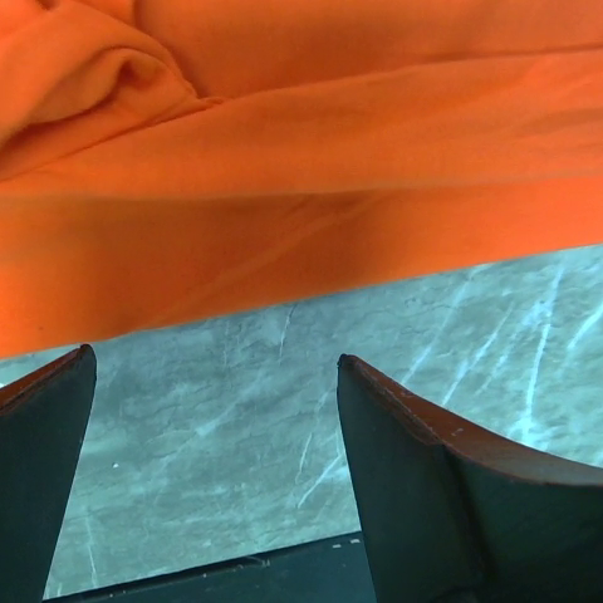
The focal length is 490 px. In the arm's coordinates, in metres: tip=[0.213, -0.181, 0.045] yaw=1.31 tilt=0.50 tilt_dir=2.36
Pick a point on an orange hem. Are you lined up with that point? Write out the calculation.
Orange hem: at (212, 226)
Where the gripper would land: (193, 311)
Error right in the image: about 0.007 m
Error up in the image: about 0.032 m
Image right, in the arm's axes = (cos(yaw), sin(yaw)) = (cos(1.31), sin(1.31)) = (0.258, 0.966)
Image up, in the arm's axes = (-sin(yaw), cos(yaw)) = (-0.966, 0.258)
Move = error right * image right + error up * image up = 0.007 * (0.258, 0.966) + 0.032 * (-0.966, 0.258) = (-0.029, 0.015) m
Target = tip + move = (0.213, -0.181) + (-0.029, 0.015) = (0.184, -0.166) m
Distance to move = sqrt((-0.029)^2 + 0.015^2) = 0.033 m
Lined up (within 0.02 m)? 0.033 >= 0.02, so no
